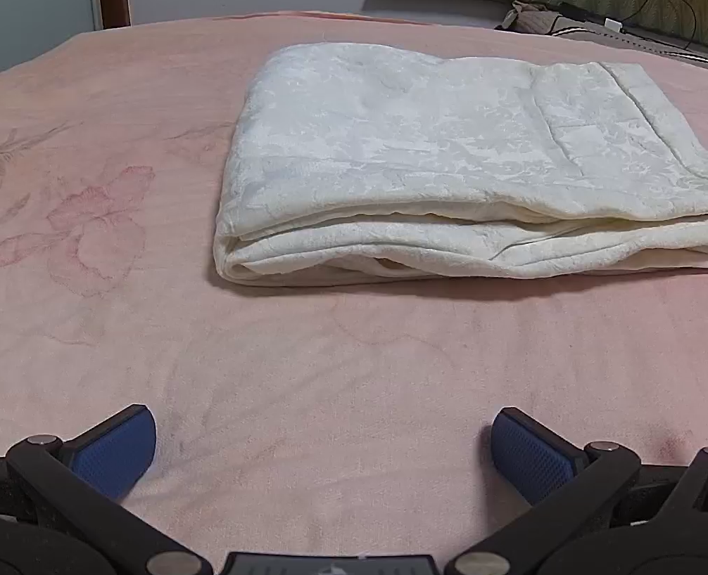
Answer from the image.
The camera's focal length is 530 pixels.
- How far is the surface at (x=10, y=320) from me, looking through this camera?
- 6.9 inches
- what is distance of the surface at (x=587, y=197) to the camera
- 7.9 inches
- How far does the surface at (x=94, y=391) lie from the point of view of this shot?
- 6.0 inches
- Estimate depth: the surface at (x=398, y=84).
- 12.1 inches
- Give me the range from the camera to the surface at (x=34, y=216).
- 9.2 inches
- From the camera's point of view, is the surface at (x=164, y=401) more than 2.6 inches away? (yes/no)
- yes
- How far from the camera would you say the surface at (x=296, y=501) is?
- 5.1 inches
